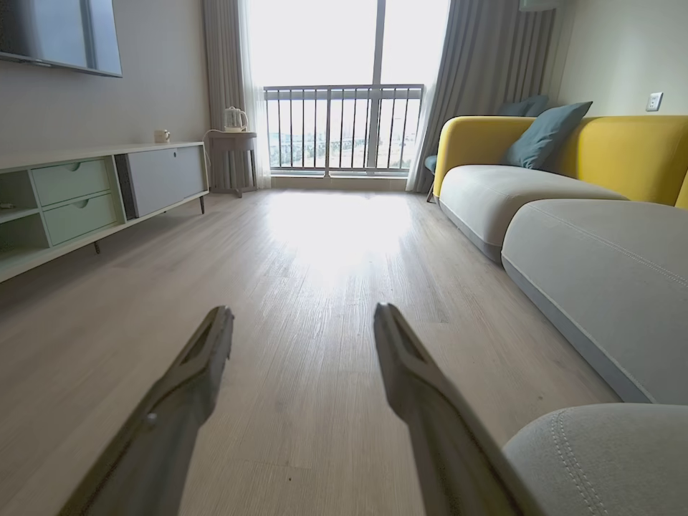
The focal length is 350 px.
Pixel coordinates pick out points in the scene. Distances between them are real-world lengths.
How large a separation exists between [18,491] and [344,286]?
1108mm

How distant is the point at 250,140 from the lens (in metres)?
3.066

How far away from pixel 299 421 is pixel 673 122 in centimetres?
173.3

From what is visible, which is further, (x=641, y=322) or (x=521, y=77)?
(x=521, y=77)

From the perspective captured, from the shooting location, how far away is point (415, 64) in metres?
3.344

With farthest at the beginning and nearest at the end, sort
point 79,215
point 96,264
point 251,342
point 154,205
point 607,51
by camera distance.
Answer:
point 607,51 → point 154,205 → point 96,264 → point 79,215 → point 251,342

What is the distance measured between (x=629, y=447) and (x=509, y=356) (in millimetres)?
764

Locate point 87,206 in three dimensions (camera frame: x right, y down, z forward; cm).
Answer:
(-110.0, -22.1, 139.1)

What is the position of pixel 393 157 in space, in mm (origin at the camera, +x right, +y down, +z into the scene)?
(495, -1020, 3670)

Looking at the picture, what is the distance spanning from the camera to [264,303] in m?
1.283

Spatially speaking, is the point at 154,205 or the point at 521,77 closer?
the point at 154,205

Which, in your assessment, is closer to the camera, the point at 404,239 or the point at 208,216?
the point at 404,239

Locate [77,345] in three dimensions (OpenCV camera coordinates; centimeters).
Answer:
(-80.3, 26.7, 97.3)

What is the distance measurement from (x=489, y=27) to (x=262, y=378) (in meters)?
3.328

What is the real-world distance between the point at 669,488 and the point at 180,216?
2.655m

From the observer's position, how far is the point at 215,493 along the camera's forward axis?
607 mm

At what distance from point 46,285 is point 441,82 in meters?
3.210

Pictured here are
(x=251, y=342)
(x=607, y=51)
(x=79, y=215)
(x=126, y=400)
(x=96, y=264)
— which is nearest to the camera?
(x=126, y=400)

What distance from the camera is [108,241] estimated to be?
1888 mm

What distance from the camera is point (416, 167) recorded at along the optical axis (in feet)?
11.182

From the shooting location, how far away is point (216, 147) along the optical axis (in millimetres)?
3023

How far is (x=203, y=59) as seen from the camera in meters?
3.044

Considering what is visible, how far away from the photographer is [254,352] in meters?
1.008
